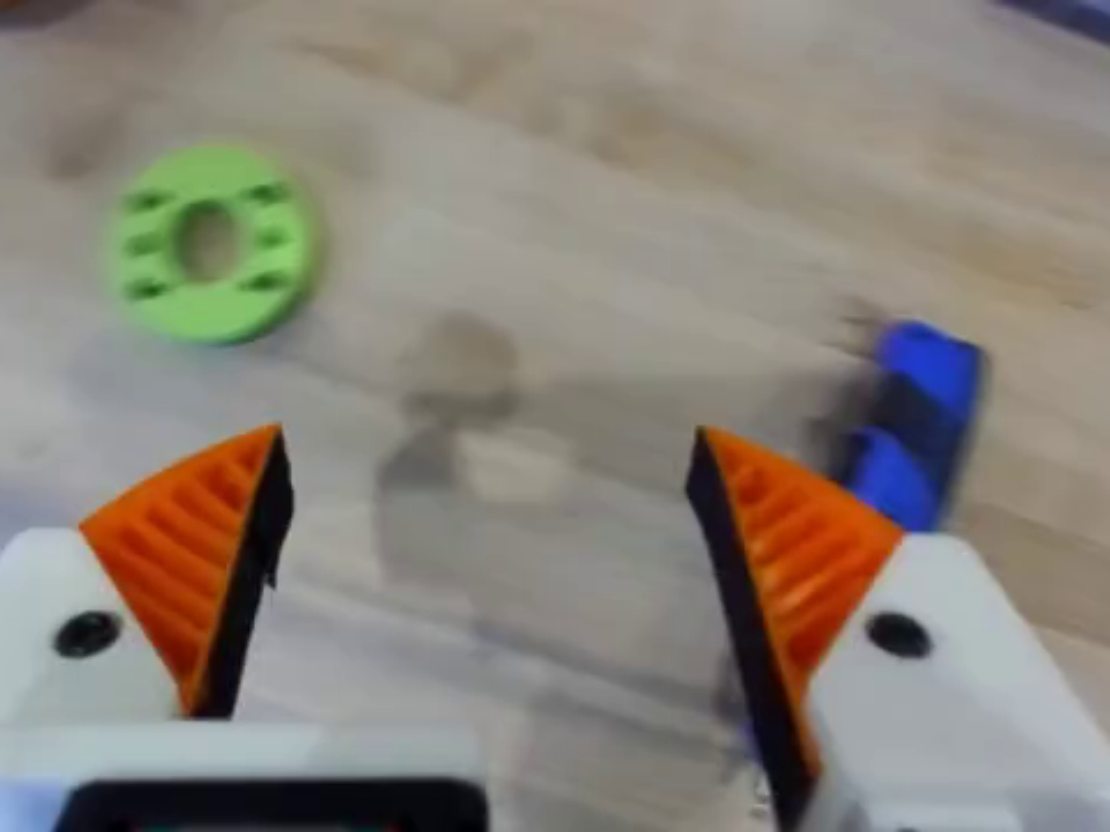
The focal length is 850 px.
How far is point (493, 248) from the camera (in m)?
0.394
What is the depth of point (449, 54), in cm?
39.4
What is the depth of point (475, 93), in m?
0.394
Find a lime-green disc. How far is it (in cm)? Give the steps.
Pixel: (202, 308)
Edges: (109, 243), (315, 243)
Span in the image = 315 - 109 = 206 px
Real span ≈ 9.0 cm
Depth = focal length · real span / span in the image = 850 · 9.0 / 206 = 37.1 cm
